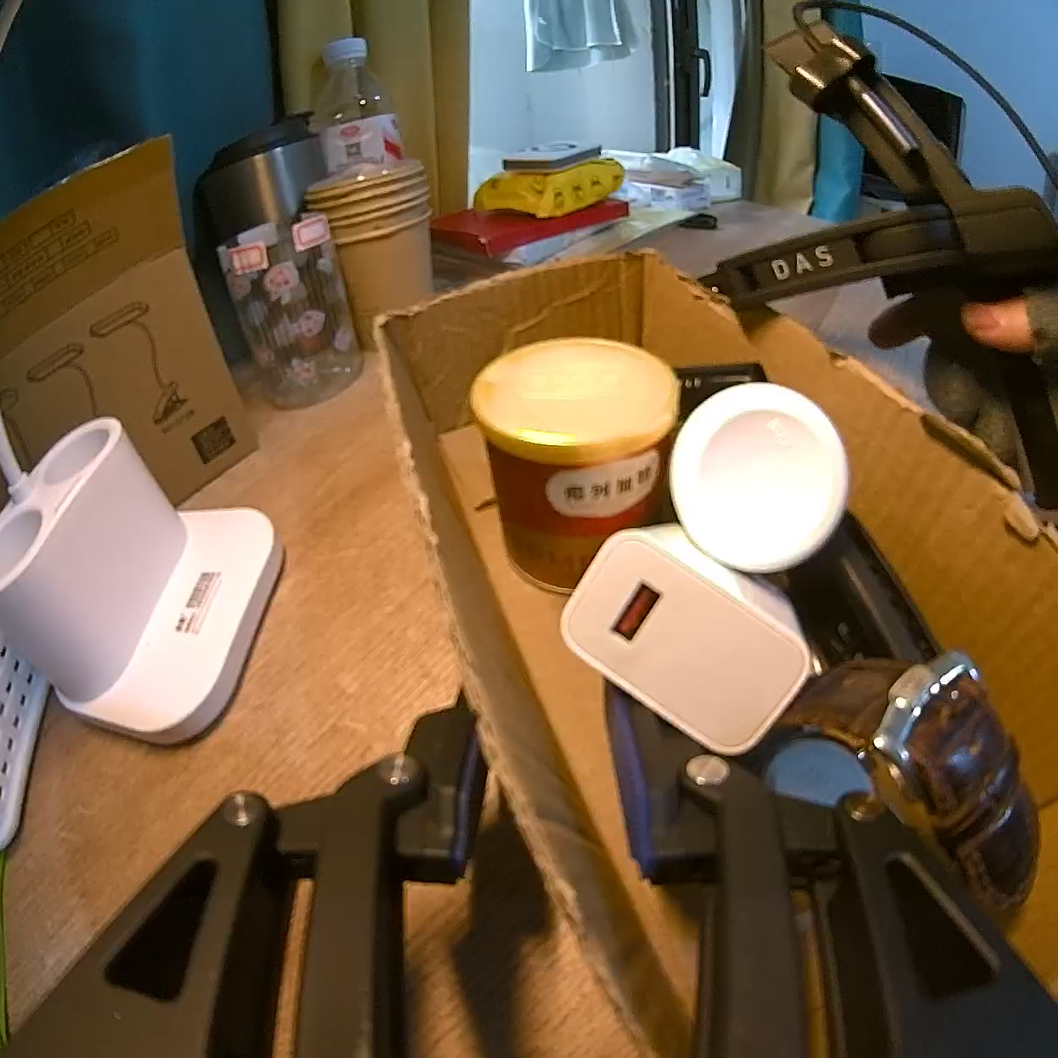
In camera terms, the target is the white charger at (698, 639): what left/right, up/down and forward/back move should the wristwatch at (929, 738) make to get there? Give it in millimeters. Left 29 mm, up 11 mm, forward 35 mm.
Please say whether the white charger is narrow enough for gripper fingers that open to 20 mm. No.
